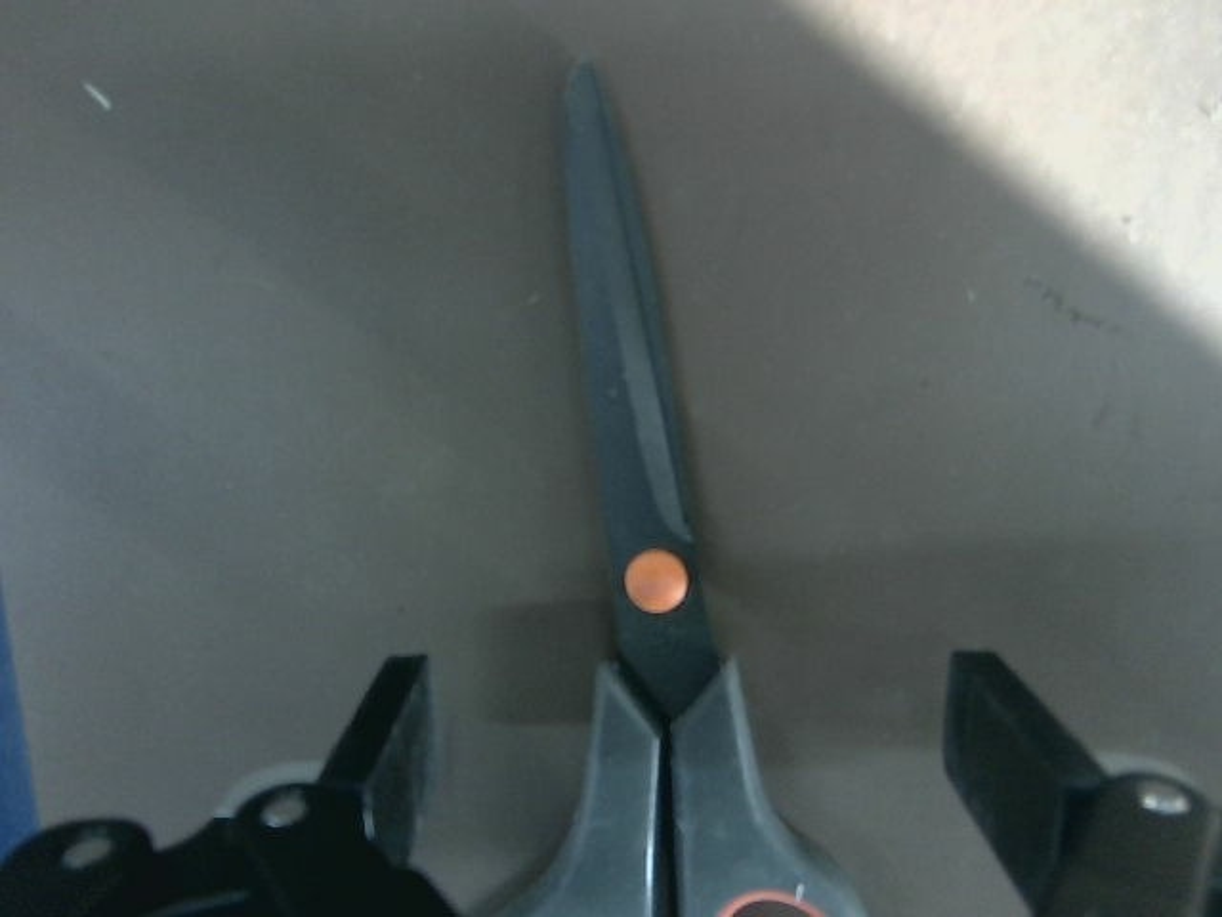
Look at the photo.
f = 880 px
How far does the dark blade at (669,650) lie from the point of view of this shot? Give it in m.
about 0.132 m
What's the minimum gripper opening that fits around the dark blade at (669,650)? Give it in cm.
about 1.2 cm
